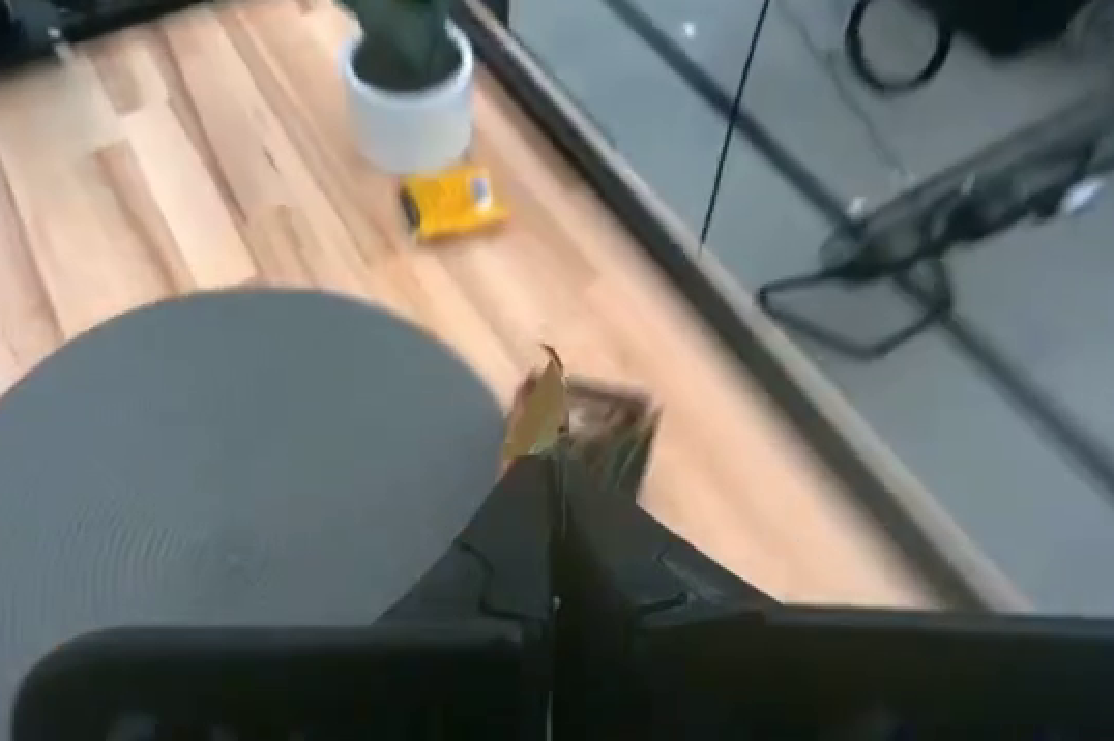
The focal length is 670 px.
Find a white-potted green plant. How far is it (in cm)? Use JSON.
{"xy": [406, 61], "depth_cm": 46.0}
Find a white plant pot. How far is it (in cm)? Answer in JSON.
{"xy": [411, 127], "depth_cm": 48.0}
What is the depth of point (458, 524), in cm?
40.0
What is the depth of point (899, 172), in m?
1.665
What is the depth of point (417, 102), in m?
0.461
